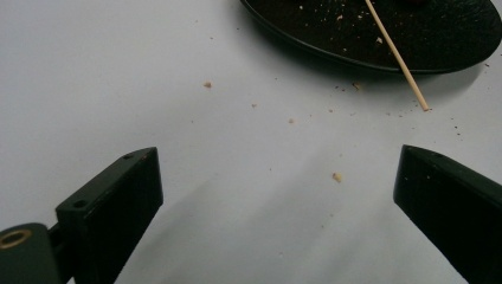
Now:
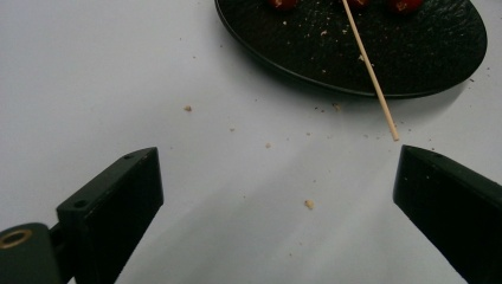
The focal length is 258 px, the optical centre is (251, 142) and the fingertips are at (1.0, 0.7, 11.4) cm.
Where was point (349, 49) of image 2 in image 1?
[367, 32]
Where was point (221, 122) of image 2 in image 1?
[242, 98]
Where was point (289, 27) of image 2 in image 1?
[305, 12]
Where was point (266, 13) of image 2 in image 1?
out of view
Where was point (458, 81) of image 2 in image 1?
[479, 59]
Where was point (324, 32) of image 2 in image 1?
[341, 17]
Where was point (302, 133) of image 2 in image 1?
[325, 110]
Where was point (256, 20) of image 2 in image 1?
[273, 3]
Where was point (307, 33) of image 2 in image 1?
[323, 18]
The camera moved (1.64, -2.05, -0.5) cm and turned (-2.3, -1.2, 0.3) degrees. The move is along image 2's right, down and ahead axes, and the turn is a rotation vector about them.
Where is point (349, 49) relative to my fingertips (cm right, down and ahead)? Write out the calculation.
Match in image 1: (367, 32)
Lens distortion: small
Without the rotation = (367, 32) rotated by (2.3, 1.2, -0.3) degrees = (375, 18)
Disparity in y = 18 - 49 = -31 px
Pixels from centre = 18 - 142 = -124 px
Depth = (focal length · move down - pixels from centre · move ahead) / disparity = (258 · (-2.05) - (-124) · (-0.5)) / (-31) = (-528.9 - 62) / (-31) = -590.9 / (-31) = 19.1 cm
Right of the camera = (x - centre x) · depth / focal length = (349 - 251) · 19.1 / 258 = 7.3 cm
Down from the camera = (y - centre y) · depth / focal length = (49 - 142) · 19.1 / 258 = -6.9 cm
Offset = (right, down, depth) - fingertips = (7.3, -6.9, 19.1) - (1.0, 0.7, 11.4) = (6.3, -7.6, 7.7) cm
Would closing now pinch that exact spot? no
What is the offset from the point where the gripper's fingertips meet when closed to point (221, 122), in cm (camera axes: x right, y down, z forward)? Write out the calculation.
Match in image 1: (242, 98)
Lens distortion: small
Without the rotation = (242, 98) rotated by (2.3, 1.2, -0.3) degrees = (247, 87)
Disparity in y = 87 - 122 = -35 px
Pixels from centre = 87 - 142 = -55 px
Depth = (focal length · move down - pixels from centre · move ahead) / disparity = (258 · (-2.05) - (-55) · (-0.5)) / (-35) = (-528.9 - 27.5) / (-35) = -556.4 / (-35) = 15.9 cm
Right of the camera = (x - centre x) · depth / focal length = (221 - 251) · 15.9 / 258 = -1.8 cm
Down from the camera = (y - centre y) · depth / focal length = (122 - 142) · 15.9 / 258 = -1.2 cm
Offset = (right, down, depth) - fingertips = (-1.8, -1.2, 15.9) - (1.0, 0.7, 11.4) = (-2.8, -1.9, 4.5) cm
Would closing now pinch that exact spot? no
